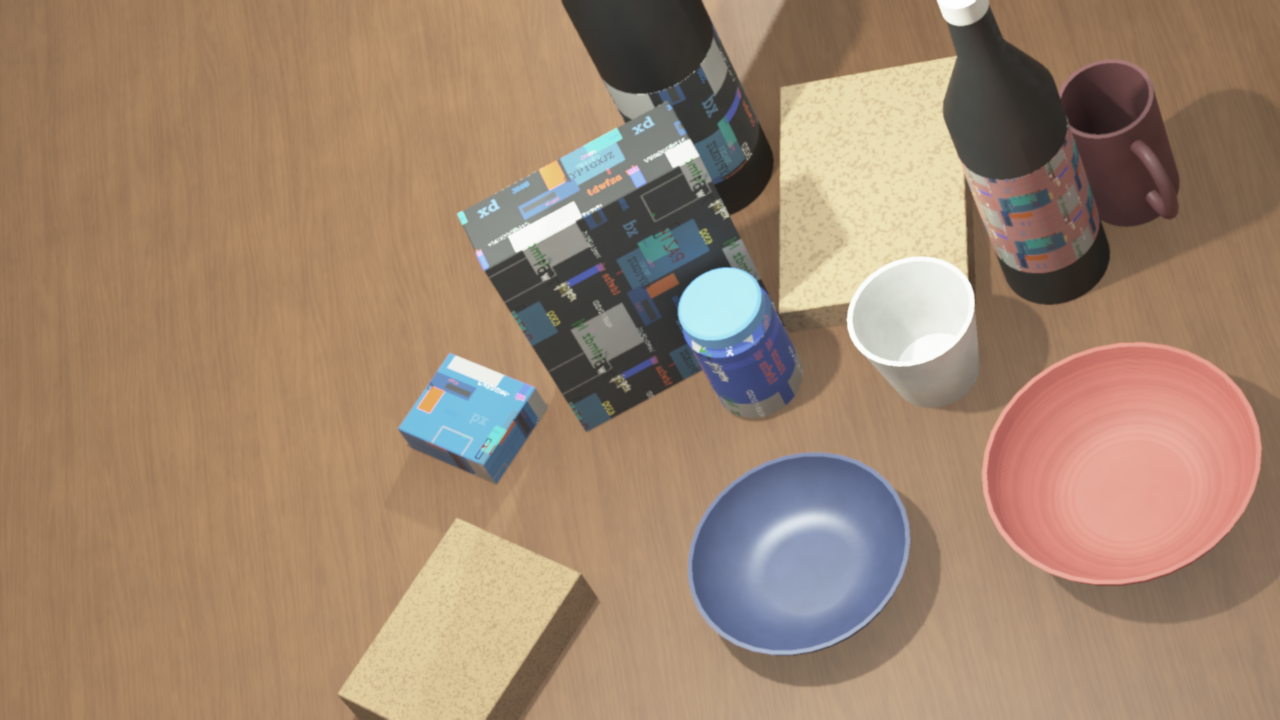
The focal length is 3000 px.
Operator: Farther one, the surface at (212, 451) or the bottle at (1021, 162)?
Robot: surface at (212, 451)
Operator: need distance the bowl at (1122, 464) to the box at (609, 260)
Answer in m. A rough figure will do. Digits only.
Robot: 0.4
Operator: What's the camera's distance to the bowl at (1122, 464) in m? A rough figure will do. Digits only.
Robot: 2.0
Operator: How far away from the viewer does the surface at (606, 600) sit in m? A rough figure will do. Digits only.
Robot: 2.1
Operator: Estimate how far from the lens the box at (609, 260) is. Answer in m. A rough figure will do. Digits only.
Robot: 2.0
Operator: Give me the range from the camera to the surface at (1173, 249). Answer in m. A rough figure will do. Digits only.
Robot: 2.1
Operator: What's the range from the camera to the surface at (556, 529) in m? A rough figure will do. Digits only.
Robot: 2.1
